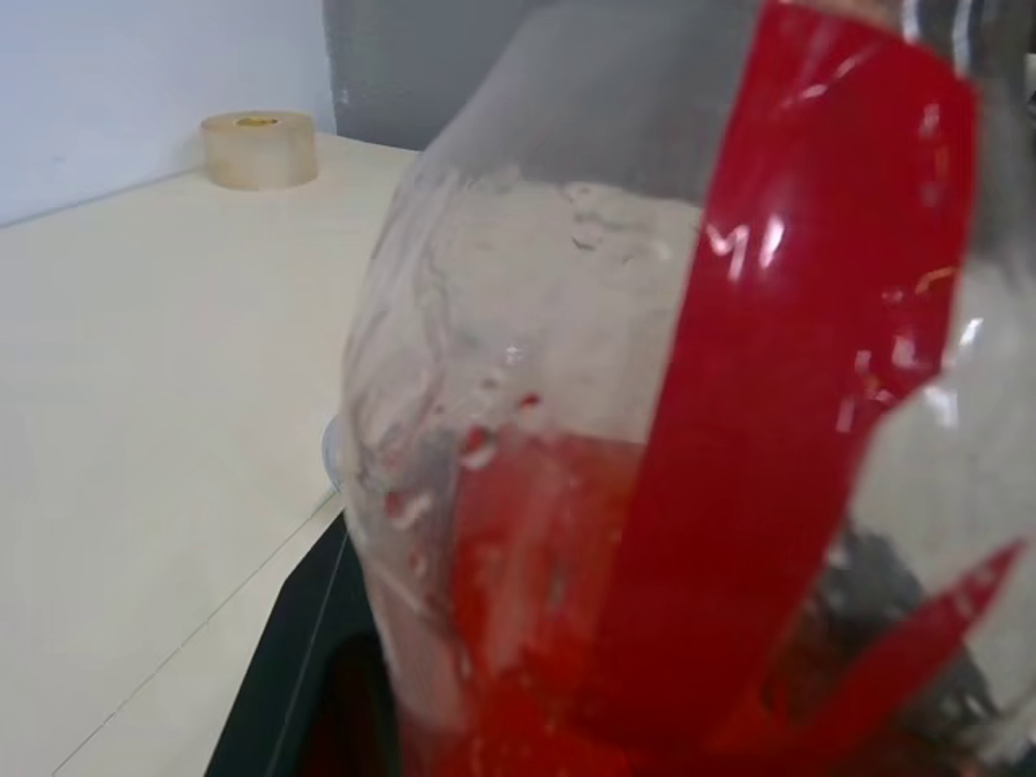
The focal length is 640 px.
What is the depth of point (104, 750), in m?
0.18
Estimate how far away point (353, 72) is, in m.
0.77
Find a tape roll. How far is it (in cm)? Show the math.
Position in the image: (258, 149)
Endpoints: (201, 153), (316, 149)
Size in the image = √((316 − 201)² + (153 − 149)²) = 115 px
Physical size ≈ 10.5 cm
Distance from the camera = focal length × physical size / size in the image = 640 × 10.5 / 115 = 58.4 cm
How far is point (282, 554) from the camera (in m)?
0.24
